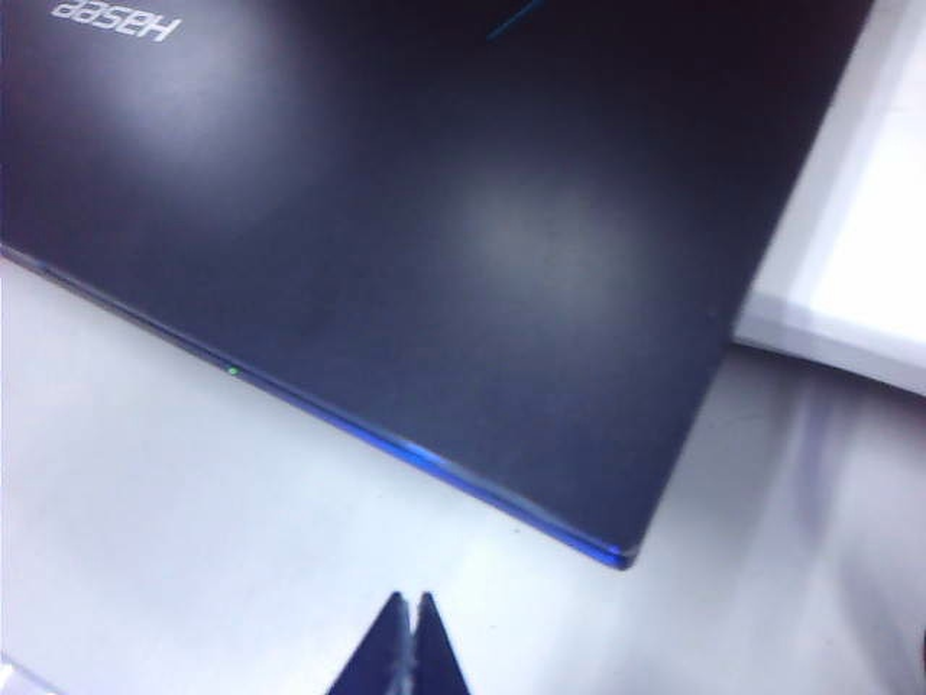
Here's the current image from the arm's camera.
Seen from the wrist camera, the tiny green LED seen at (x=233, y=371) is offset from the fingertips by 36 mm left.
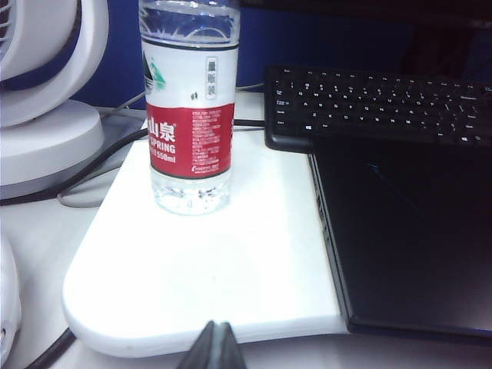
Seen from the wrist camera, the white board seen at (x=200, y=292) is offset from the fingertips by 23 mm left.
